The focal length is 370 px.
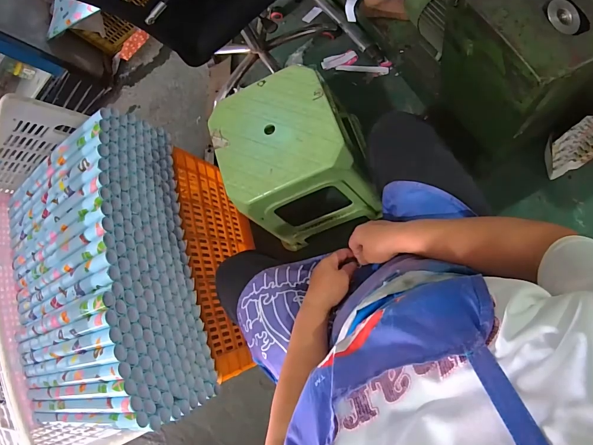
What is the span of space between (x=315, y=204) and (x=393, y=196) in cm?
65.9

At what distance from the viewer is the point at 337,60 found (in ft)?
4.213

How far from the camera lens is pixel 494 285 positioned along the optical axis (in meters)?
0.248

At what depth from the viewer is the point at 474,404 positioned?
18.7cm

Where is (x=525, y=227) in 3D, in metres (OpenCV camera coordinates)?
(0.267, -0.001, 0.369)

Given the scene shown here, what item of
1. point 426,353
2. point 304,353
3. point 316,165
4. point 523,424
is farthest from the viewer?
point 316,165

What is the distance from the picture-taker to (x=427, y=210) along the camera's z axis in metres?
0.547

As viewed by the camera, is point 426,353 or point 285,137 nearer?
point 426,353

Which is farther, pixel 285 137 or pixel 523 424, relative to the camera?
pixel 285 137

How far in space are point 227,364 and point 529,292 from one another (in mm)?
819

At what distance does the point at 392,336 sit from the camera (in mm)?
266

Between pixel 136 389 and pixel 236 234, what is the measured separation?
0.718m

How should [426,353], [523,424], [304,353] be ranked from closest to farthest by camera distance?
[523,424]
[426,353]
[304,353]

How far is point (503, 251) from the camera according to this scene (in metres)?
0.388

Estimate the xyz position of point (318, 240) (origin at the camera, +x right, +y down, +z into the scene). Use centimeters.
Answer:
(7.2, 6.0, 120.8)

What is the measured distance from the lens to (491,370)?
186mm

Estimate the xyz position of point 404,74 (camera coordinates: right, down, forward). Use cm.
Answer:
(35.5, -53.0, 116.9)

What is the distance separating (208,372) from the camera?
72.2cm

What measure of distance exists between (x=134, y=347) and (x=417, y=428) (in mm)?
527

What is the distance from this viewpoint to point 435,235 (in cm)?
47.8

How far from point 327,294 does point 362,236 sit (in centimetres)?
11.5

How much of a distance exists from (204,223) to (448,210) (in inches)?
27.56
